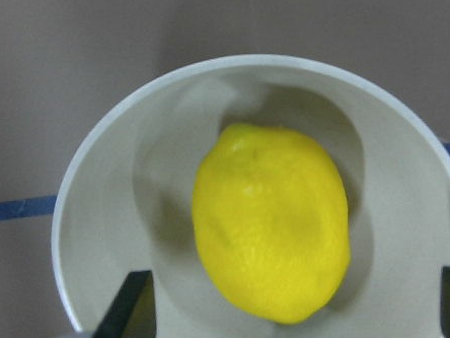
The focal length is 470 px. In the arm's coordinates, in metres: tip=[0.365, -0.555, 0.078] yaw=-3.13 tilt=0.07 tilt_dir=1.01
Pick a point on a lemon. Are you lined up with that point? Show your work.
Lemon: at (270, 221)
Going straight down, the gripper lands at: (292, 248)
Error right in the image ~ -0.009 m
Error up in the image ~ 0.010 m
Image right, in the arm's axes = (cos(yaw), sin(yaw)) = (cos(-3.13), sin(-3.13)) = (-1.000, -0.012)
Image up, in the arm's axes = (-sin(yaw), cos(yaw)) = (0.012, -1.000)
Move = error right * image right + error up * image up = -0.009 * (-1.000, -0.012) + 0.010 * (0.012, -1.000) = (0.009, -0.010) m
Goal = tip + move = (0.365, -0.555) + (0.009, -0.010) = (0.374, -0.565) m
Length of the move = sqrt(0.009**2 + (-0.010)**2) = 0.013 m
Lined up (within 0.02 m)? 0.013 < 0.02, so yes
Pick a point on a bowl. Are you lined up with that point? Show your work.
Bowl: at (96, 172)
Going straight down, the gripper lands at: (292, 248)
Error right in the image ~ -0.073 m
Error up in the image ~ 0.034 m
Image right, in the arm's axes = (cos(yaw), sin(yaw)) = (cos(-3.13), sin(-3.13)) = (-1.000, -0.012)
Image up, in the arm's axes = (-sin(yaw), cos(yaw)) = (0.012, -1.000)
Move = error right * image right + error up * image up = -0.073 * (-1.000, -0.012) + 0.034 * (0.012, -1.000) = (0.073, -0.033) m
Goal = tip + move = (0.365, -0.555) + (0.073, -0.033) = (0.438, -0.588) m
Length of the move = sqrt(0.073**2 + (-0.033)**2) = 0.080 m
Lined up (within 0.02 m)? 0.080 >= 0.02, so no
